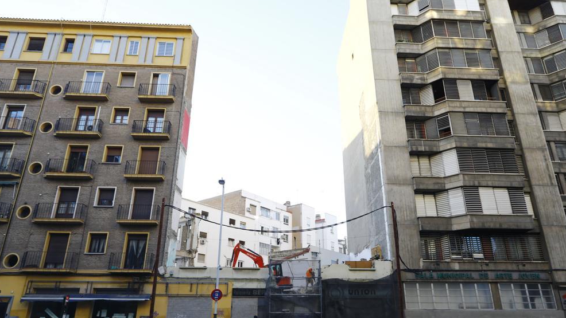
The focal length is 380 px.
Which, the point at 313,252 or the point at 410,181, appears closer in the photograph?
the point at 410,181

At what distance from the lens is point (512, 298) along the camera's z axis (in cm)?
2647

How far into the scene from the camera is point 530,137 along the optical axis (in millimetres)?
31028

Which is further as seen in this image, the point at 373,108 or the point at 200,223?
the point at 200,223

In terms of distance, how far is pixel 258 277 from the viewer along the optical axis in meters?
27.0

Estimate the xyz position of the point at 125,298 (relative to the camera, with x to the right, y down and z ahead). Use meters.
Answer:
(-10.40, 9.23, 25.20)

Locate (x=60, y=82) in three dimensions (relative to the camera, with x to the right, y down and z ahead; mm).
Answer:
(-19020, -6517, 33107)

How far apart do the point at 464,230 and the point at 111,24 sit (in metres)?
34.3

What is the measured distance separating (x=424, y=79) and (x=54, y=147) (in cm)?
3105

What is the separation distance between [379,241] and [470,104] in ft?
44.4

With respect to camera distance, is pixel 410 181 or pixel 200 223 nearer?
pixel 410 181

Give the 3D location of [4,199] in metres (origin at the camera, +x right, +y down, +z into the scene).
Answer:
(-20.72, 3.05, 28.76)

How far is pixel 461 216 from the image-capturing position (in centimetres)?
2762

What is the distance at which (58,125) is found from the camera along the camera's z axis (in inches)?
1227

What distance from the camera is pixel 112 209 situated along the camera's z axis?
2870 cm

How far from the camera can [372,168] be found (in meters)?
33.5

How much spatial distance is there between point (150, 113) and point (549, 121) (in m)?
34.6

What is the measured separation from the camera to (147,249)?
27.4 metres

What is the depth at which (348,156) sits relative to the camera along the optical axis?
44118mm

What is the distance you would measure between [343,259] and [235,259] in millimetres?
24104

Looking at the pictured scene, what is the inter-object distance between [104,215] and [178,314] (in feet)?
30.6

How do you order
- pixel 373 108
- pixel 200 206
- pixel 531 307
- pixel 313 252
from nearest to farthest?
pixel 531 307 → pixel 373 108 → pixel 313 252 → pixel 200 206

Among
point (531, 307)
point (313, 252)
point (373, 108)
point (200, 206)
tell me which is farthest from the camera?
point (200, 206)
